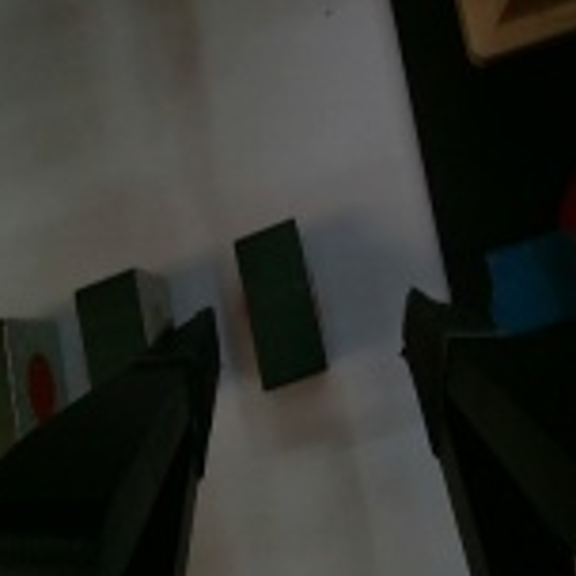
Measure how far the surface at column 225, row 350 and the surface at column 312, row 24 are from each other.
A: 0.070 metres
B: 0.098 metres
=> B: 0.098 metres
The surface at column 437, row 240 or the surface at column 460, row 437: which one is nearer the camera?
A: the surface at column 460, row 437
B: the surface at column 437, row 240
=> A: the surface at column 460, row 437
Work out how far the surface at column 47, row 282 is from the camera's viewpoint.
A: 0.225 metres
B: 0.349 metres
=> A: 0.225 metres
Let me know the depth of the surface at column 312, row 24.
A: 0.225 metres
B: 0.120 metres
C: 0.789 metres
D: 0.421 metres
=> A: 0.225 metres
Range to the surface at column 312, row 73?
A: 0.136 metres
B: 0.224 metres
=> B: 0.224 metres
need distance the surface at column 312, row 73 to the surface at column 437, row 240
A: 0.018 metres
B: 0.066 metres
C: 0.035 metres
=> B: 0.066 metres
